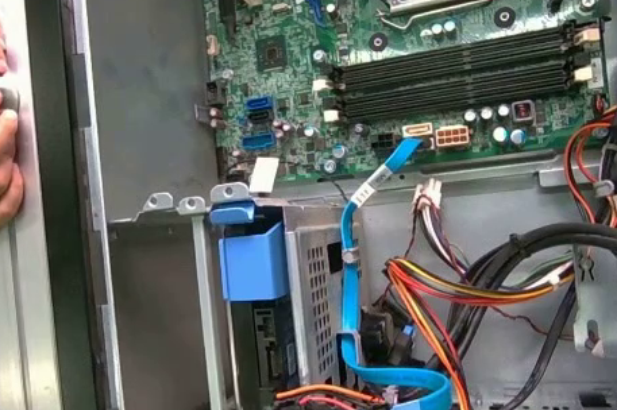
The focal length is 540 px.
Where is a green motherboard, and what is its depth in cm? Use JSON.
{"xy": [374, 18], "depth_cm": 34.1}
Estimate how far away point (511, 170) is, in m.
0.326
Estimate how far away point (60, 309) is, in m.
0.230
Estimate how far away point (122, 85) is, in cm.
29.5
